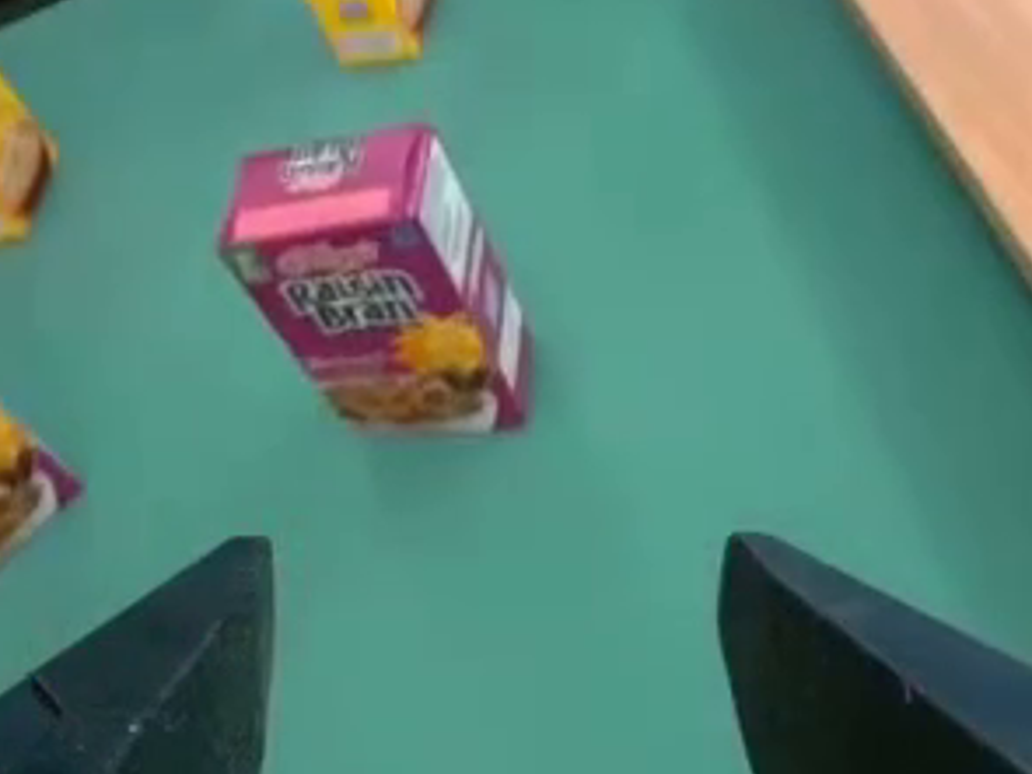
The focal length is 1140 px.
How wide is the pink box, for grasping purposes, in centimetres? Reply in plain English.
For the pink box, the width is 7.9 cm.
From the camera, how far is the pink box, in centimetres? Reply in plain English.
The pink box has a depth from the camera of 36.6 cm.
